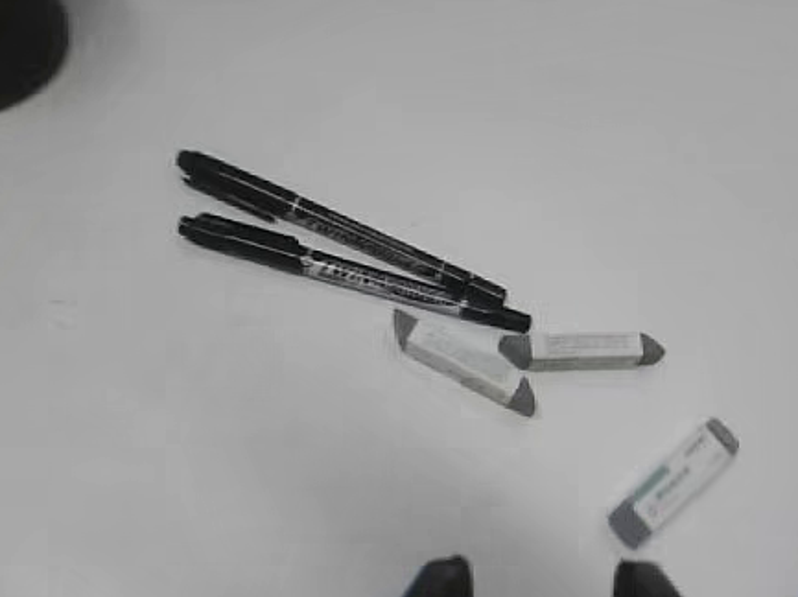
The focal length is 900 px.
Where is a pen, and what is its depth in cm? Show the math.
Location: (268, 247)
Edge pixels: (179, 222), (529, 324)
Apparent size = √((529 − 179)² + (324 − 222)²) = 365 px
True size ≈ 13.4 cm
Depth = focal length × true size ÷ apparent size = 900 × 13.4 ÷ 365 = 33.0 cm
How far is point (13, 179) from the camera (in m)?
0.336
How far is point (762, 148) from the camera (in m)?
0.401
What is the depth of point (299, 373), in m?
0.328
